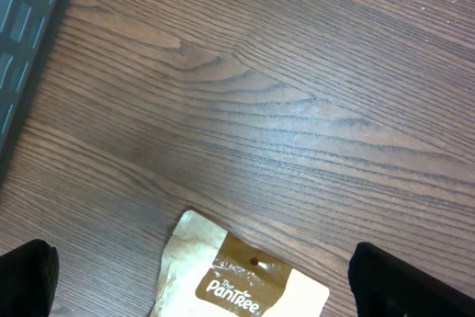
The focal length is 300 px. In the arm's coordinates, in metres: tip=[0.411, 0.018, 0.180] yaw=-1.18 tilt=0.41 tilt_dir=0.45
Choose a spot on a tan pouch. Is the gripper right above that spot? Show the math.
Tan pouch: at (222, 279)
Where the gripper would land: (201, 179)
Offset right in the picture: about 0.020 m
Offset up in the picture: about -0.089 m
Picture right, in the arm's axes = (cos(yaw), sin(yaw)) = (cos(-1.18), sin(-1.18)) = (0.381, -0.925)
Picture up, in the arm's axes = (-sin(yaw), cos(yaw)) = (0.925, 0.381)
Move = offset right * picture right + offset up * picture up = 0.020 * (0.381, -0.925) + (-0.089) * (0.925, 0.381) = (-0.075, -0.052) m
Goal = tip + move = (0.411, 0.018) + (-0.075, -0.052) = (0.336, -0.034) m
Distance to move = sqrt((-0.075)^2 + (-0.052)^2) = 0.091 m
Lined up (within 0.02 m)? 0.091 >= 0.02, so no
